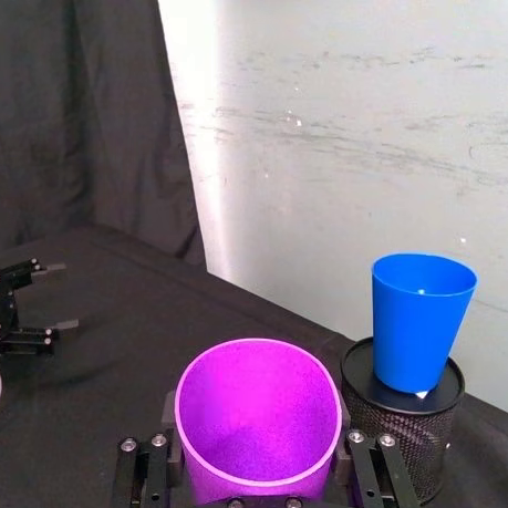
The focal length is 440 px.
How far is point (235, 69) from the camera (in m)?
0.869
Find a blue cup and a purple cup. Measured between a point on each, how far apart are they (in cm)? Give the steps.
Blue cup: at (423, 323), depth ~ 26.4 cm
Purple cup: at (258, 403), depth ~ 16.8 cm
Offset in the image plane ~ 11.0 cm
Depth offset = 26.4 - 16.8 = 9.6 cm
Distance = sqrt(offset in the image plane**2 + depth offset**2) = sqrt(11.0**2 + 9.6**2) = 14.6 cm
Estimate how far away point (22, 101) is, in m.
0.755
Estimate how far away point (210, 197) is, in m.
1.073
